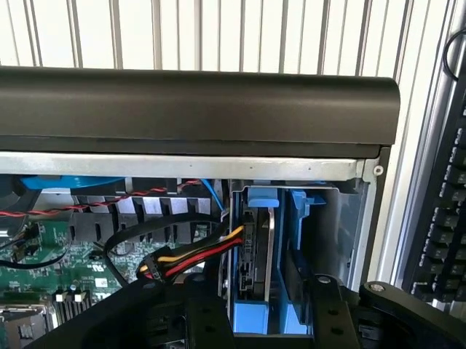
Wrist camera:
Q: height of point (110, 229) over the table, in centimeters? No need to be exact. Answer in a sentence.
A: Point (110, 229) is 10 centimetres above the table.
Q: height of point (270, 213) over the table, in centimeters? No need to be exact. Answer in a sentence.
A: Relative to the table, the height of point (270, 213) is 15 centimetres.
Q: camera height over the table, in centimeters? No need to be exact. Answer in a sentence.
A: The camera is 31 centimetres above the table.
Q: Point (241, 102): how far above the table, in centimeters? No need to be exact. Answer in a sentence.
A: Relative to the table, the height of point (241, 102) is 18 centimetres.
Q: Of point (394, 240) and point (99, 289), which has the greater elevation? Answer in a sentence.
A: The one that's higher is point (99, 289).
